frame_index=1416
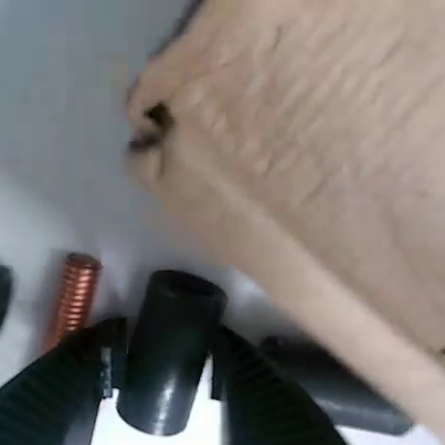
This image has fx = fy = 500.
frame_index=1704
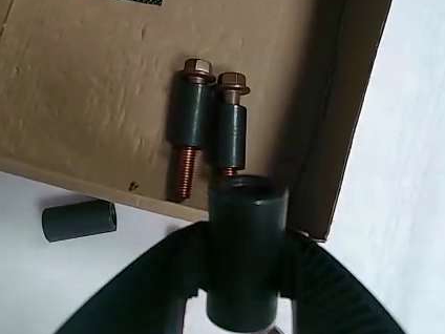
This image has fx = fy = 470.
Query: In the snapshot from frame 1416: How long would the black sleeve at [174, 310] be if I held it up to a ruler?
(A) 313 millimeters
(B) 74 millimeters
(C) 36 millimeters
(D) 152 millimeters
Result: C
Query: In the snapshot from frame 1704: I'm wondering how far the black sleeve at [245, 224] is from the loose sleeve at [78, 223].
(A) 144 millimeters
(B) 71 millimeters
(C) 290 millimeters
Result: A
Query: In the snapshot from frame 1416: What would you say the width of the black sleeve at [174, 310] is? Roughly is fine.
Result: 17 millimeters
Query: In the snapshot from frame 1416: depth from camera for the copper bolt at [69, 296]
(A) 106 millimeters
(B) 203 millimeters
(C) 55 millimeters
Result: A
